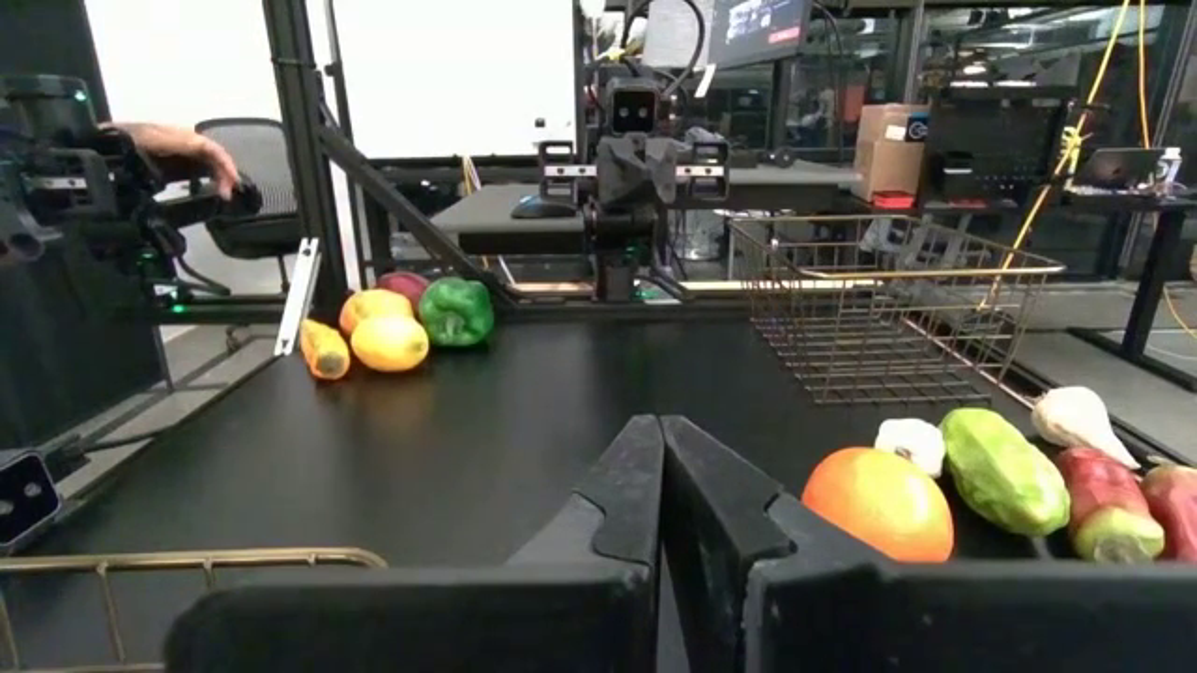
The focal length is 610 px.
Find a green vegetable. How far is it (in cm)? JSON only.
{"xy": [1007, 477], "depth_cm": 35.1}
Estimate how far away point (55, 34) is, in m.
2.29
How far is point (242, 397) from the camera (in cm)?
55.9
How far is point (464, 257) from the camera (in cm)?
76.7
